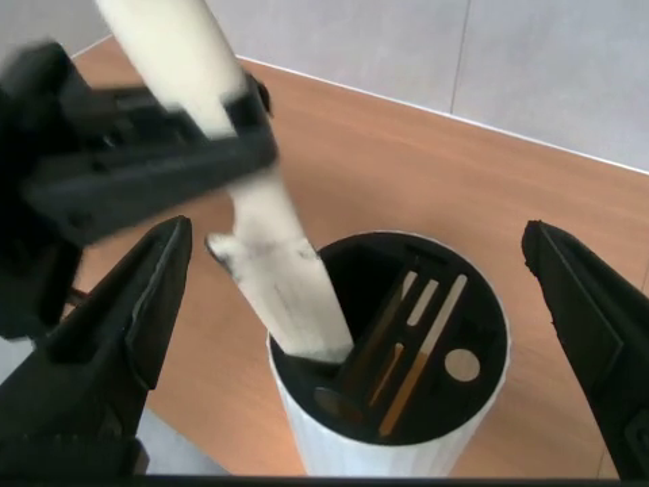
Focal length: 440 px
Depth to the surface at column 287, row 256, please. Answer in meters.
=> Around 0.199 m.
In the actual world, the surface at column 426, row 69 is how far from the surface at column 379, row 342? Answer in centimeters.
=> About 58.4 cm apart.
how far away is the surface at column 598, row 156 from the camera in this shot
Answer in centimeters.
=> Looks like 64.2 cm.
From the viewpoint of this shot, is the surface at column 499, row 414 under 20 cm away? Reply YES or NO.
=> NO
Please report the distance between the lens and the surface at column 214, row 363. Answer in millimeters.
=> 485 mm, roughly.
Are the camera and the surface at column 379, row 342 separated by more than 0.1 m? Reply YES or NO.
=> YES
